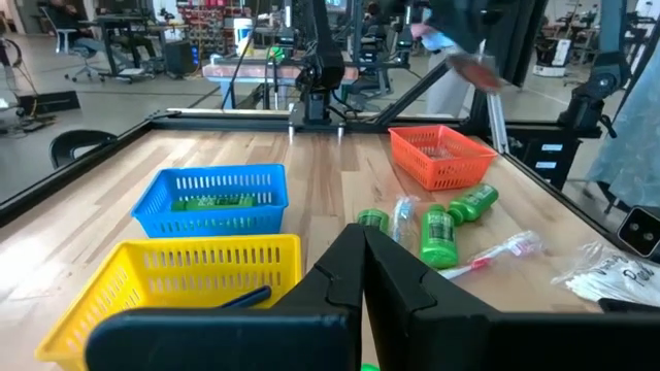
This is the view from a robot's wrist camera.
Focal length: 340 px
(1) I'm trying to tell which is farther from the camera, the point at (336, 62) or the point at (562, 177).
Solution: The point at (562, 177).
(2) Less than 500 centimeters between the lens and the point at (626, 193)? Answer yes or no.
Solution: Yes.
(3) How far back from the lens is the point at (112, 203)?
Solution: 47 centimeters.
